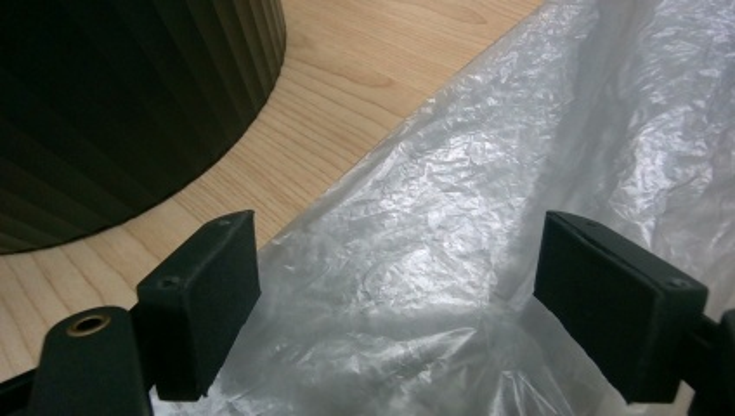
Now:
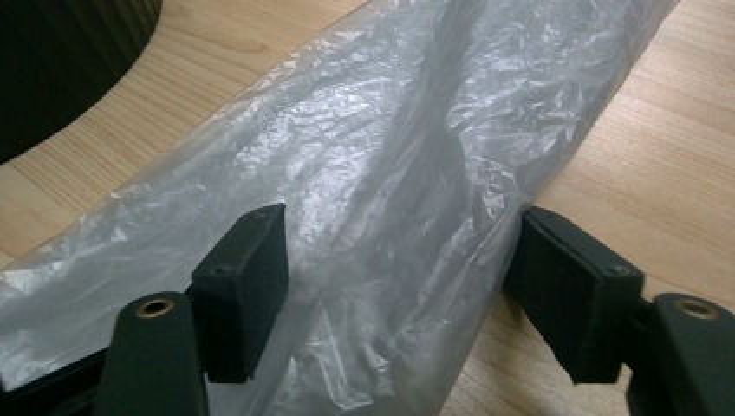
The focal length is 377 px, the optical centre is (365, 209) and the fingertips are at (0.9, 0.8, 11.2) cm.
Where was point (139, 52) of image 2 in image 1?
[272, 86]
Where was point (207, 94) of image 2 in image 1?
[341, 131]
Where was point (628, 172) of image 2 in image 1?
out of view
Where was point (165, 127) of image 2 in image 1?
[307, 165]
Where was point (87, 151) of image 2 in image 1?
[239, 189]
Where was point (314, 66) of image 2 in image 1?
[449, 111]
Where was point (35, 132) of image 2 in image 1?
[193, 166]
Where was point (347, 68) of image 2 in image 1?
[482, 114]
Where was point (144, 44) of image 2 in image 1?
[276, 77]
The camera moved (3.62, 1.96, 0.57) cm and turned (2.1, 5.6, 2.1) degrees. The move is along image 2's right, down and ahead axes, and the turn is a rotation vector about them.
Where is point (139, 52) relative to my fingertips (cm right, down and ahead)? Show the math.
Same point in image 1: (272, 86)
Lens distortion: small
Corrected for the turn = (272, 86) rotated by (-2.1, -5.6, -2.1) degrees = (229, 102)
Shift in x = 229 - 139 = 90 px
Pixels from centre = 229 - 365 = -136 px
Depth = (focal length * move right - pixels from centre * move ahead) / shift = (377 * 3.62 - (-136) * 0.57) / 90 = (1364.74 - (-77.52)) / 90 = 1442.26 / 90 = 16.0 cm
Right of the camera = (x - centre x) * depth / focal length = (139 - 365) * 16.0 / 377 = -9.6 cm
Down from the camera = (y - centre y) * depth / focal length = (52 - 209) * 16.0 / 377 = -6.7 cm
From the fingertips = (right, down, depth) - fingertips = (-9.6, -6.7, 16.0) - (0.9, 0.8, 11.2) = (-10.5, -7.5, 4.8) cm
Between the fingers? no
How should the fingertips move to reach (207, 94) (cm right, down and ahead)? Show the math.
Same point in image 1: (341, 131)
Lens distortion: small
Corrected for the turn = (341, 131) rotated by (-2.1, -5.6, -2.1) degrees = (301, 146)
Shift in x = 301 - 207 = 94 px
Pixels from centre = 301 - 365 = -64 px
Depth = (focal length * move right - pixels from centre * move ahead) / shift = (377 * 3.62 - (-64) * 0.57) / 94 = (1364.74 - (-36.48)) / 94 = 1401.22 / 94 = 14.9 cm
Right of the camera = (x - centre x) * depth / focal length = (207 - 365) * 14.9 / 377 = -6.2 cm
Down from the camera = (y - centre y) * depth / focal length = (94 - 209) * 14.9 / 377 = -4.5 cm
From the fingertips = (right, down, depth) - fingertips = (-6.2, -4.5, 14.9) - (0.9, 0.8, 11.2) = (-7.1, -5.3, 3.7) cm
Between the fingers? no
